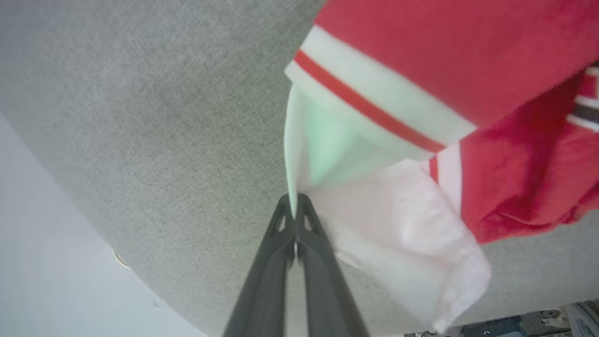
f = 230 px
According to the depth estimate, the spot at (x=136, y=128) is 201 mm from the camera.
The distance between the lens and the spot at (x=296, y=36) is 125 mm.
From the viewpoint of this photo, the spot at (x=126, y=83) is 184 mm away.
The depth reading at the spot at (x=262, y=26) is 130 mm.
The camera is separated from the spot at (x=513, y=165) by 116 mm.
